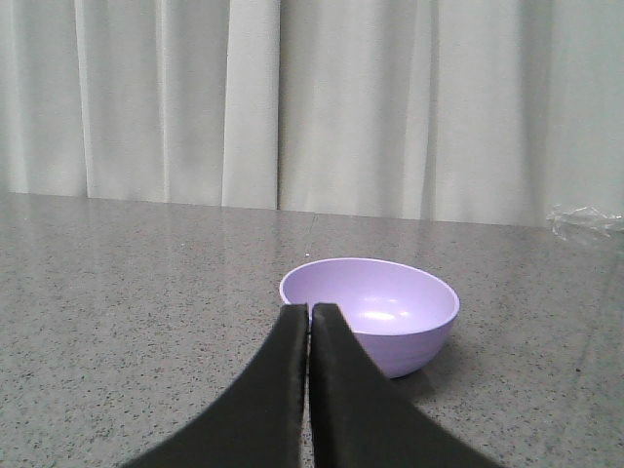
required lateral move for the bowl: Right.
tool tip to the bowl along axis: 25.2 cm.
